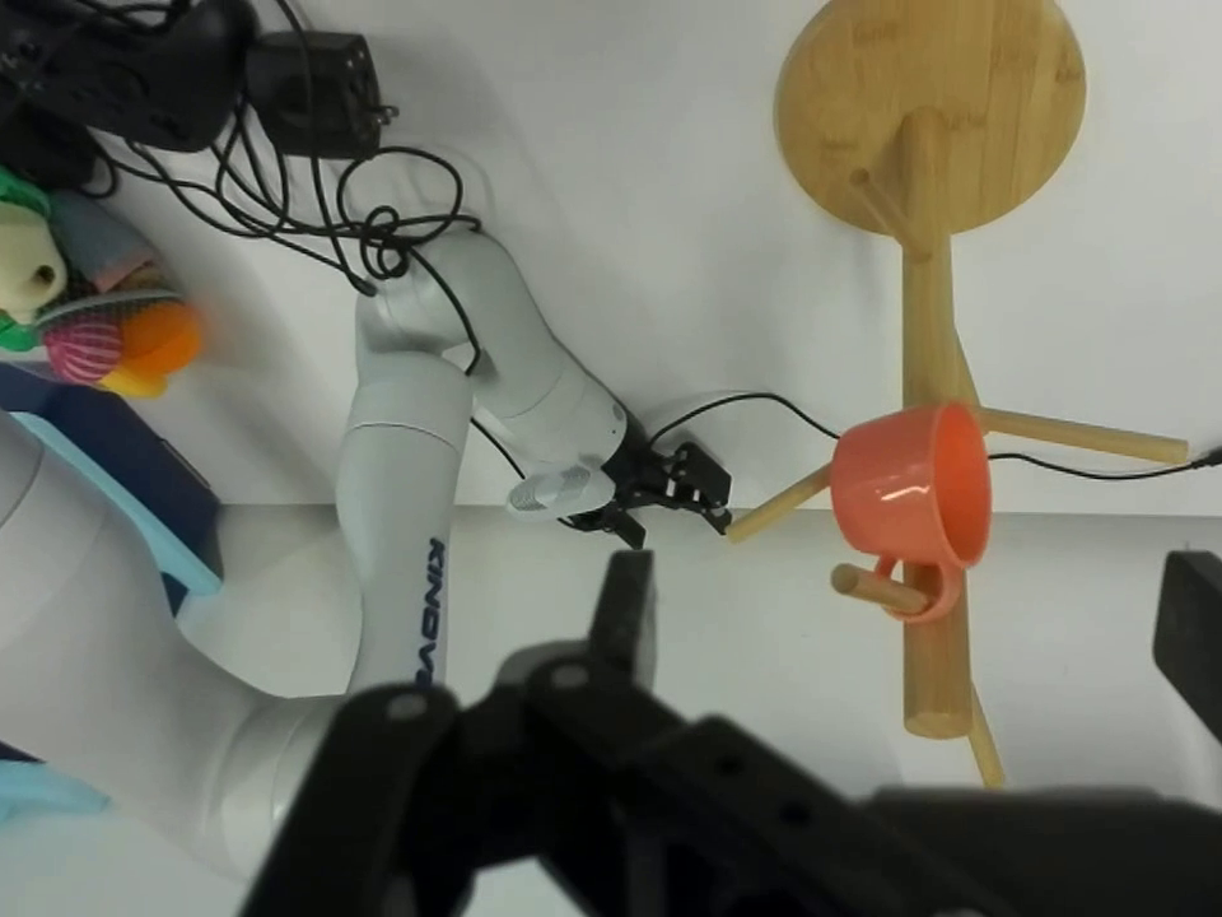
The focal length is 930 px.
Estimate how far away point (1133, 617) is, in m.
0.75
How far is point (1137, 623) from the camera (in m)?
0.75
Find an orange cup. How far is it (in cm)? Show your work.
Position in the image: (906, 460)
Edges: (842, 529), (991, 501)
Size in pixels = √((991 - 842)² + (529 - 501)²) = 152 px
Real size ≈ 5.1 cm
Depth = focal length × real size / size in pixels = 930 × 5.1 / 152 = 31.2 cm
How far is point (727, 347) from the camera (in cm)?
65.8
